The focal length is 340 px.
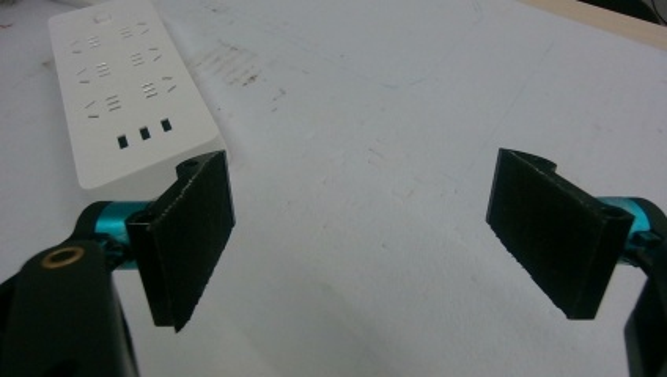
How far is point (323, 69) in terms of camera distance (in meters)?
0.298

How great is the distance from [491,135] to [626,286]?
0.122 metres

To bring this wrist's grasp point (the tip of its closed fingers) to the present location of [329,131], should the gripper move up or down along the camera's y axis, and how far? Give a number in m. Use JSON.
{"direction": "up", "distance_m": 0.049}

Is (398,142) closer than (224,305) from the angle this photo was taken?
No

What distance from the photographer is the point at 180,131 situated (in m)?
0.219

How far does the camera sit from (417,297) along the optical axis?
0.188 meters

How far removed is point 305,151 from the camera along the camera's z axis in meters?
0.247

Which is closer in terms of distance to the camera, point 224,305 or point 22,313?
point 22,313

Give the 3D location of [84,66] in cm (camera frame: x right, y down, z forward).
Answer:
(-19.0, -9.3, 26.0)

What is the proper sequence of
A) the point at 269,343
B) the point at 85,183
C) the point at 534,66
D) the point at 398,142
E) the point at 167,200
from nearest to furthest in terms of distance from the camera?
the point at 167,200, the point at 269,343, the point at 85,183, the point at 398,142, the point at 534,66

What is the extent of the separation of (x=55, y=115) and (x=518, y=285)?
0.354 metres

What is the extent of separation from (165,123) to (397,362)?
199 millimetres

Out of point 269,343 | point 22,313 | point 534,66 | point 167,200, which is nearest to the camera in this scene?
point 22,313

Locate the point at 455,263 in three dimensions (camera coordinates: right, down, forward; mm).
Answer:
(71, 44, 198)

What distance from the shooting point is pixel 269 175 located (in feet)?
0.772

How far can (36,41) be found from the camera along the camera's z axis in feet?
1.081

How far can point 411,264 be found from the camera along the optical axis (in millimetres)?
198

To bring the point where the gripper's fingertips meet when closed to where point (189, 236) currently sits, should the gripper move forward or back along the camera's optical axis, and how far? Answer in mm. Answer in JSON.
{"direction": "back", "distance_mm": 29}

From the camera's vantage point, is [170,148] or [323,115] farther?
[323,115]

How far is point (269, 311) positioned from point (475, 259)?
121 mm

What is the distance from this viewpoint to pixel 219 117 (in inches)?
10.55

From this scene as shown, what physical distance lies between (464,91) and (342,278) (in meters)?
0.188

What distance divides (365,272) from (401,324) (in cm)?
3.4

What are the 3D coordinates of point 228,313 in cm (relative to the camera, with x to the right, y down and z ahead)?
(-5.6, 6.8, 18.4)

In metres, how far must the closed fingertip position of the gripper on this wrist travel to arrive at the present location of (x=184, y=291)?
0.057

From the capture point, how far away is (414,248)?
8.01 inches

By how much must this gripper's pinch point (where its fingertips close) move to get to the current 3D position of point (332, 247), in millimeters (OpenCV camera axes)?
(-9, 29, 93)
